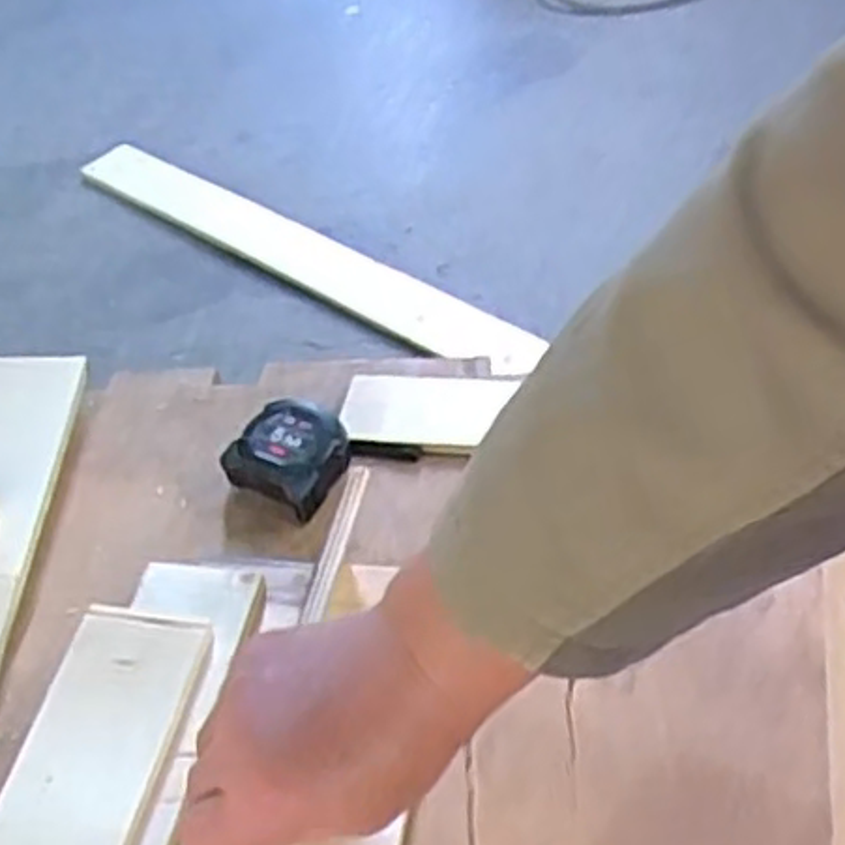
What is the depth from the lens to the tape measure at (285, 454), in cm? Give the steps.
Opposite edges: (320, 408), (261, 495)
Physical size across the view ~ 6.5 cm
Size in the image = sqrt((320 - 261)**2 + (495 - 408)**2) = 105 px
Focal length ~ 1110 px
Depth = focal length * physical size / size in the image = 1110 * 6.5 / 105 = 68.7 cm
